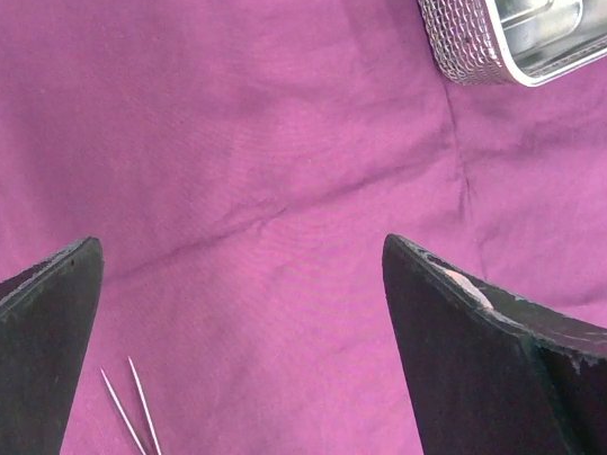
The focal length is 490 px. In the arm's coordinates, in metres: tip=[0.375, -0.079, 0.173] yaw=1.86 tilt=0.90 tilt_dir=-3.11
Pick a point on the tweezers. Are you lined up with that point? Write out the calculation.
Tweezers: pixel (148, 420)
Where the gripper would land, going straight down: (164, 212)
Error right in the image ≈ -0.011 m
Error up in the image ≈ -0.131 m
Image right, in the arm's axes = (cos(yaw), sin(yaw)) = (cos(1.86), sin(1.86)) = (-0.285, 0.958)
Image up, in the arm's axes = (-sin(yaw), cos(yaw)) = (-0.958, -0.285)
Move = error right * image right + error up * image up = -0.011 * (-0.285, 0.958) + (-0.131) * (-0.958, -0.285) = (0.129, 0.027) m
New position = tip + move = (0.375, -0.079) + (0.129, 0.027) = (0.504, -0.052) m
Length of the move = sqrt(0.129^2 + 0.027^2) = 0.132 m
Lined up (within 0.02 m)? 0.132 >= 0.02, so no
